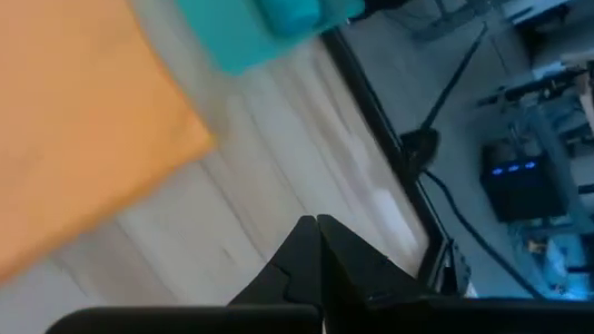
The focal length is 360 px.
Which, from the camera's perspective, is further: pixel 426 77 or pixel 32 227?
pixel 426 77

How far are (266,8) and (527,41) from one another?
4.77 meters

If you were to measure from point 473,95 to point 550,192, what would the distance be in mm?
996

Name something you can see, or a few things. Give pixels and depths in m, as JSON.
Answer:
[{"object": "translucent teal basket", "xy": [211, 31], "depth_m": 0.298}, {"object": "orange microfiber towel", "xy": [20, 120], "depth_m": 0.199}]

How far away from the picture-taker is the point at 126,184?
9.19 inches

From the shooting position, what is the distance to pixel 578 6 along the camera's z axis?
387.0cm

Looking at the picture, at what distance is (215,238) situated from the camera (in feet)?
0.89

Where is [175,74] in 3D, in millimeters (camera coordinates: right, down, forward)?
(-97, -74, 281)

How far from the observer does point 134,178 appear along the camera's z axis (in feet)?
0.78

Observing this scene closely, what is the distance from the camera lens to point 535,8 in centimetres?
396.0

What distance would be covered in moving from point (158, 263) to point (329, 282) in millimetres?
189

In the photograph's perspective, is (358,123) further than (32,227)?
Yes

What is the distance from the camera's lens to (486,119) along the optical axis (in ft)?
10.11

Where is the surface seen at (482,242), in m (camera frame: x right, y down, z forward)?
(1.230, 0.501, 2.472)

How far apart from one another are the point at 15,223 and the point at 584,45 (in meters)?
4.83

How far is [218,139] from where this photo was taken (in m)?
0.30

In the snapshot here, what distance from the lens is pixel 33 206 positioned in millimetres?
194

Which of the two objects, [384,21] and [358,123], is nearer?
[358,123]
